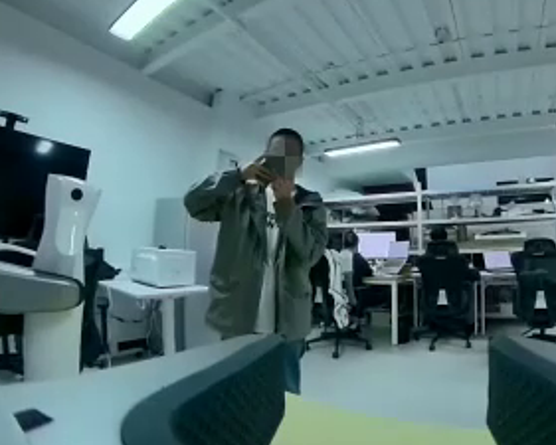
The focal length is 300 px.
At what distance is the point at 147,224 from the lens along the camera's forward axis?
319.3cm

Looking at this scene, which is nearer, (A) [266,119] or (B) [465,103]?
(B) [465,103]

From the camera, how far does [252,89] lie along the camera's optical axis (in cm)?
348.0

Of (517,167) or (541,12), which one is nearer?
(541,12)

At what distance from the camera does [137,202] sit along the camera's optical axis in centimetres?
311.2

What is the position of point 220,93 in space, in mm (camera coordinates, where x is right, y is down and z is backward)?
(-751, -1512, -3573)

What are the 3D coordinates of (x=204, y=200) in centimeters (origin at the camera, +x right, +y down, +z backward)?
(-27.8, -7.9, -119.0)

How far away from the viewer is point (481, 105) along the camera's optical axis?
287.4cm

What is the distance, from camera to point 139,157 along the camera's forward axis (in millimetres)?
3095

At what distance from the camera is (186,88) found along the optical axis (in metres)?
3.41

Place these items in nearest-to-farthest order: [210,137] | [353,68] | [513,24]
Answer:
[513,24] < [353,68] < [210,137]

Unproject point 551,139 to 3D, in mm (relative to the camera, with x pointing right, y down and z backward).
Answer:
(3651, -1111, -2845)

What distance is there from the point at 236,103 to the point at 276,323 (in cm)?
321.5

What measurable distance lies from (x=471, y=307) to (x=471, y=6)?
2984 millimetres

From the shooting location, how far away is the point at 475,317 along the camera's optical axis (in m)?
2.79

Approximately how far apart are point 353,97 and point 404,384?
2.78 meters

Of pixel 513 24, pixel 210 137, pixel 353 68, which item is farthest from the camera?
pixel 210 137

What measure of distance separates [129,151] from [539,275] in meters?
3.94

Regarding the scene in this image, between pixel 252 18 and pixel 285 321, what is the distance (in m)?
2.34

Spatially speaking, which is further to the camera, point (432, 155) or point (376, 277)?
point (432, 155)

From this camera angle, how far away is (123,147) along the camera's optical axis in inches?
117.18

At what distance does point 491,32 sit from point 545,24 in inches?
18.28

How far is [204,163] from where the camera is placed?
11.594ft
